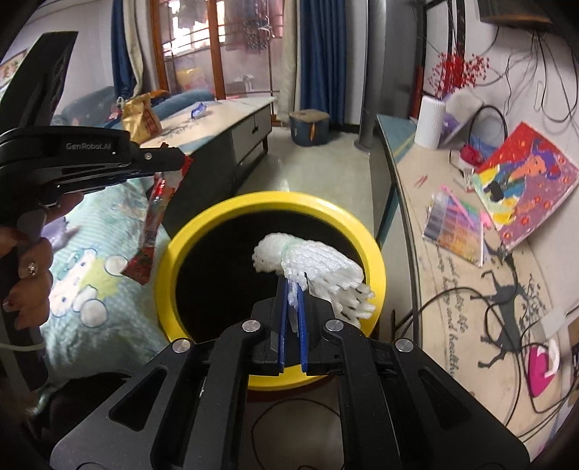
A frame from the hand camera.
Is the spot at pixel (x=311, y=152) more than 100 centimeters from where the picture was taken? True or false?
True
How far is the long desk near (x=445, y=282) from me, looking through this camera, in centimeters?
29 centimeters
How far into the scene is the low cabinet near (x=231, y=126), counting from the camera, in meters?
0.95 meters
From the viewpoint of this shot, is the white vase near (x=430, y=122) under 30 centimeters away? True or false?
False
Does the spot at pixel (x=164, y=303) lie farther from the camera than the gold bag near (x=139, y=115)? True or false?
False
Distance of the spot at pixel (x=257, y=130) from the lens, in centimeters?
129 centimeters
